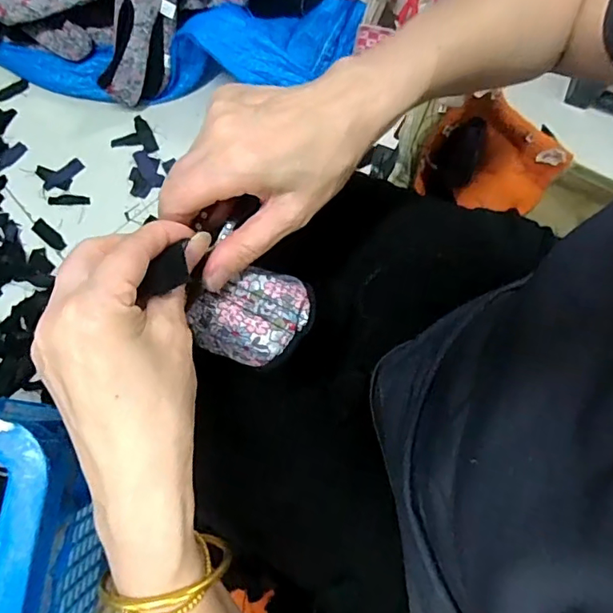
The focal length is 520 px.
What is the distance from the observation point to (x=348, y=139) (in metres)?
0.270

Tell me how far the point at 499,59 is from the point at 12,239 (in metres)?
0.839

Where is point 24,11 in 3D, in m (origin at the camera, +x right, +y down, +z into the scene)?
(-0.500, -0.523, 0.844)

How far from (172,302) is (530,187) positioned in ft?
1.501

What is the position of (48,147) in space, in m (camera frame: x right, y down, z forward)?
(-0.483, -0.297, 0.910)

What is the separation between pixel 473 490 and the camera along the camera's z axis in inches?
11.17

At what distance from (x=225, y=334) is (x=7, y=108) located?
2.987 ft

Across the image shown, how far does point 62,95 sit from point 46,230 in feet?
0.905

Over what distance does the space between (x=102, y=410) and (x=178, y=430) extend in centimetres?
3.2

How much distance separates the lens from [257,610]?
18.29 inches

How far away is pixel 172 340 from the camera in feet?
0.725

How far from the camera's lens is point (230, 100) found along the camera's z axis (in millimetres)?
260

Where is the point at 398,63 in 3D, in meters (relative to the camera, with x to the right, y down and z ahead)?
(0.051, -0.137, 0.292)

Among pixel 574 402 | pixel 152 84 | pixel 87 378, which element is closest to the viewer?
pixel 87 378

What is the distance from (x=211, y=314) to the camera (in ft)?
0.950

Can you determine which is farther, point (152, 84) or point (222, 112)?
point (152, 84)

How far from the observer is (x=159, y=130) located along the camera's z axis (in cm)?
92.7

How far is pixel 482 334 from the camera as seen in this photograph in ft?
1.190

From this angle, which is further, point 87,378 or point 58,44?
point 58,44

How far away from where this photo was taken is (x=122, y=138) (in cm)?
92.7

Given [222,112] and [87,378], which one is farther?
[222,112]

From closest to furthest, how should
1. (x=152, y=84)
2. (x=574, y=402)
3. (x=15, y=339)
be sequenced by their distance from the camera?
(x=574, y=402)
(x=15, y=339)
(x=152, y=84)

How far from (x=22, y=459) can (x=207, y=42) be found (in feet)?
2.498
